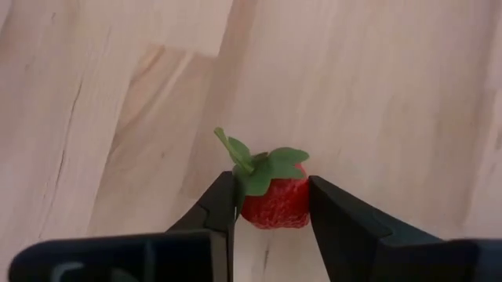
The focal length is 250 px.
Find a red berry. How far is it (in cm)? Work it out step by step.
Pixel: (276, 210)
Edges: (273, 179), (276, 227)
Apparent span = √((276 − 273)² + (227 − 179)²) = 48 px
Real span ≈ 1.9 cm
Depth = focal length × real span / apparent span = 250 × 1.9 / 48 = 9.9 cm
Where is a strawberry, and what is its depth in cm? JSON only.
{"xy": [269, 172], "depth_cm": 9.6}
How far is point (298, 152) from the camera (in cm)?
11.0
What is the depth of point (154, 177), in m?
0.138
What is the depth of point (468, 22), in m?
0.132
